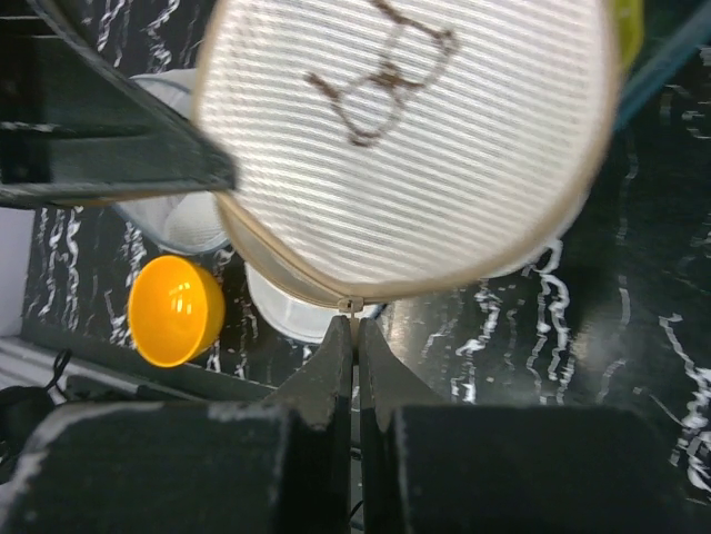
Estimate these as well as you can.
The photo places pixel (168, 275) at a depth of 45.6 cm.
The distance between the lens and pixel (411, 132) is 16.2 cm.
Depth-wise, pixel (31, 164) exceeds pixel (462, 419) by 12.0 cm.
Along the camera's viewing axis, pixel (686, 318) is 29.9 cm out.
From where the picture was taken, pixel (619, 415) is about 3.4 cm away.
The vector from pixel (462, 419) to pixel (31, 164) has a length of 18.0 cm.
